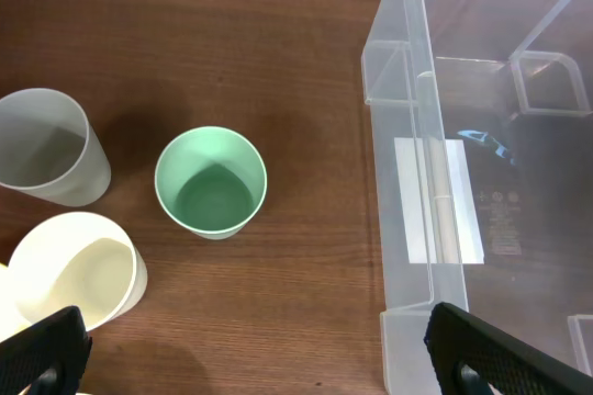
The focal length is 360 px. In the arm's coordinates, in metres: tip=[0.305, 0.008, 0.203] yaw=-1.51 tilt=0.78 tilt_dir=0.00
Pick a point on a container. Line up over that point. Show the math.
Container: pixel (488, 69)
Spot straight below the gripper: (243, 319)
Gap right in the image ≈ 0.262 m
Gap up in the image ≈ 0.264 m
Image right, in the arm's axes = (cos(yaw), sin(yaw)) = (cos(-1.51), sin(-1.51)) = (0.061, -0.998)
Image up, in the arm's axes = (-sin(yaw), cos(yaw)) = (0.998, 0.061)
Move = gap right × image right + gap up × image up = 0.262 × (0.061, -0.998) + 0.264 × (0.998, 0.061) = (0.279, -0.245) m
Target = tip + move = (0.305, 0.008) + (0.279, -0.245) = (0.584, -0.237) m
Length of the move = √(0.279² + (-0.245)²) = 0.371 m
Lined up before moving (within 0.02 m)? 0.371 ≥ 0.02, so no
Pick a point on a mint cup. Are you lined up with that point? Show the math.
Mint cup: pixel (210, 169)
Spot straight below the gripper: (243, 319)
Gap right in the image ≈ -0.032 m
Gap up in the image ≈ 0.125 m
Image right, in the arm's axes = (cos(yaw), sin(yaw)) = (cos(-1.51), sin(-1.51)) = (0.061, -0.998)
Image up, in the arm's axes = (-sin(yaw), cos(yaw)) = (0.998, 0.061)
Move = gap right × image right + gap up × image up = -0.032 × (0.061, -0.998) + 0.125 × (0.998, 0.061) = (0.123, 0.040) m
Target = tip + move = (0.305, 0.008) + (0.123, 0.040) = (0.428, 0.048) m
Length of the move = √(0.123² + 0.040²) = 0.129 m
Lined up (within 0.02 m)? 0.129 ≥ 0.02, so no
